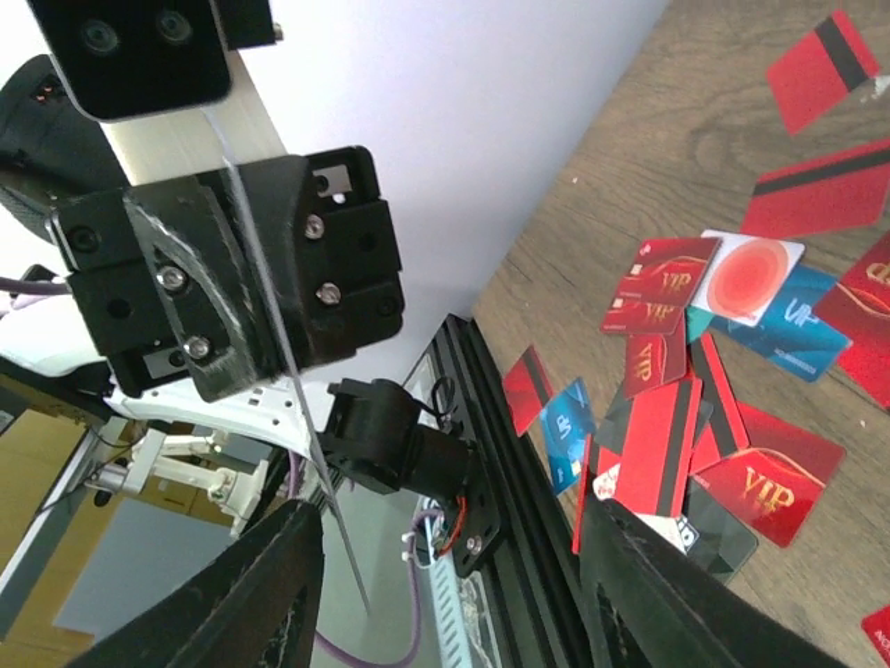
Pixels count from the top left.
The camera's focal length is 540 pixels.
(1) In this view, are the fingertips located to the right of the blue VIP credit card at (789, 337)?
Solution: No.
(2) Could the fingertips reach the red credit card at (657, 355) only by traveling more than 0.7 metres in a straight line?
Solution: No.
